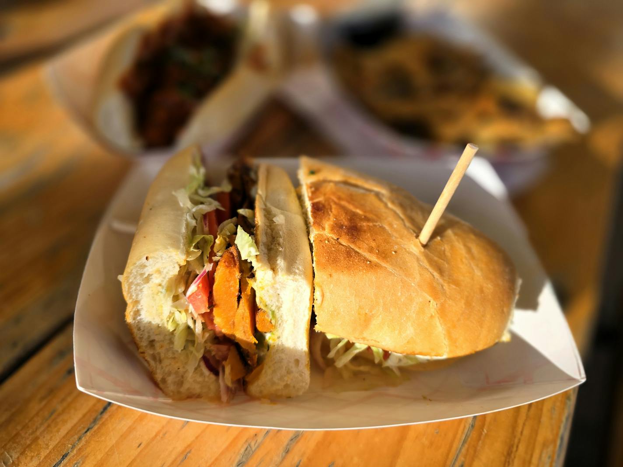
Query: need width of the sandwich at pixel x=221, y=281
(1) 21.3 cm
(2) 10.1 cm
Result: 2
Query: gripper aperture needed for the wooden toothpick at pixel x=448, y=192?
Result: 0.4 cm.
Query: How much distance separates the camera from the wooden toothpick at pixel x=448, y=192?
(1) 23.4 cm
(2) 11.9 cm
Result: 1
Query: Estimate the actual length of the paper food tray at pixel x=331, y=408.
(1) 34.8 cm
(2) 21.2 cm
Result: 2
